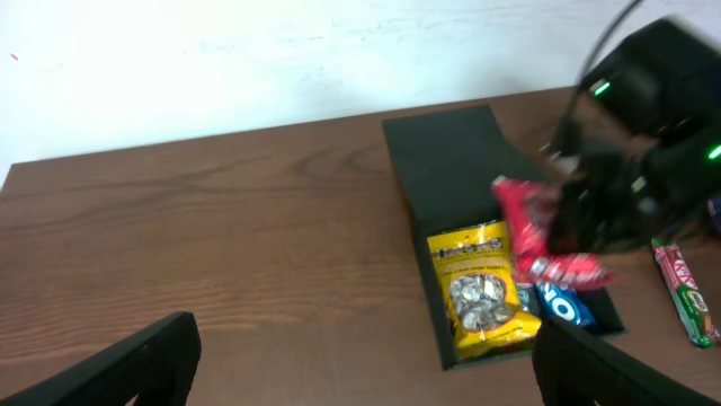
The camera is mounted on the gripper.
the yellow packet seen at (469, 249) depth - 47.3 centimeters
left or right the yellow packet seen at (469, 249) - right
